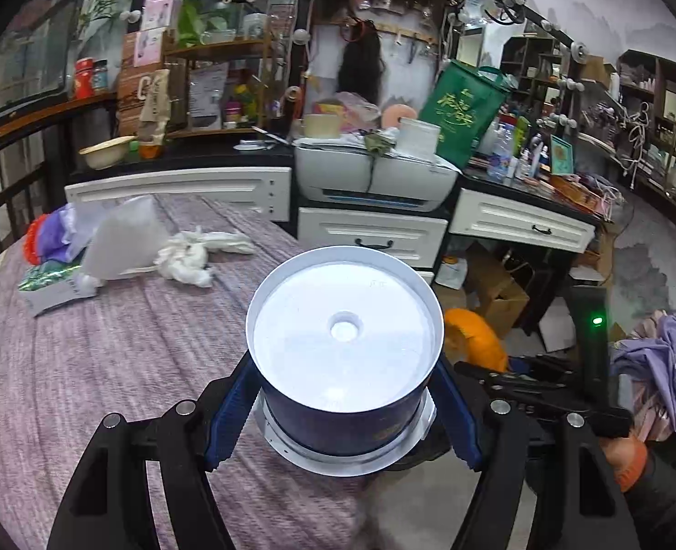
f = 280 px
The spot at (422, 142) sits 0.61m from the camera.
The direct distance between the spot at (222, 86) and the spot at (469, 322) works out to 0.89m.
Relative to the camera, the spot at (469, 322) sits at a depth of 0.23m.
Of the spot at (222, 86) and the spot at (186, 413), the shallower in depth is the spot at (186, 413).
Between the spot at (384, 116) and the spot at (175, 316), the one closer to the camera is the spot at (175, 316).
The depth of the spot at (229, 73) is 0.65m.
